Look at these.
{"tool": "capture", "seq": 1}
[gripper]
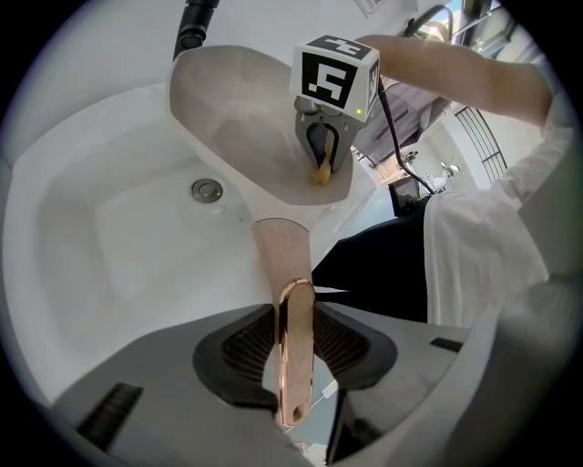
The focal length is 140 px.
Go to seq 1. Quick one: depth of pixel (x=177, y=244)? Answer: 17.1 centimetres or so.
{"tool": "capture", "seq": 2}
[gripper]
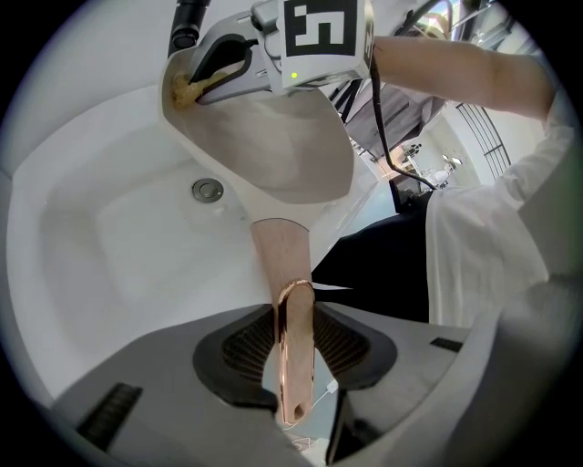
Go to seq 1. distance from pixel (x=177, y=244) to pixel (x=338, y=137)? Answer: Best guess: 29.0 centimetres.
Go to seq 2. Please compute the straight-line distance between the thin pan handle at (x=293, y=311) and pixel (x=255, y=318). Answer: Just about 3.5 centimetres.
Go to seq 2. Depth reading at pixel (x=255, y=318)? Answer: Approximately 7.0 centimetres.
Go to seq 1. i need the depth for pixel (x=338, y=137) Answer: 17.4 centimetres or so.
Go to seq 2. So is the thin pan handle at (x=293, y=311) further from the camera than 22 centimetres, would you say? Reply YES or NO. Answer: NO.
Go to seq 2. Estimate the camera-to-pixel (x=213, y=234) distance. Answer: Maybe 20.0 centimetres.
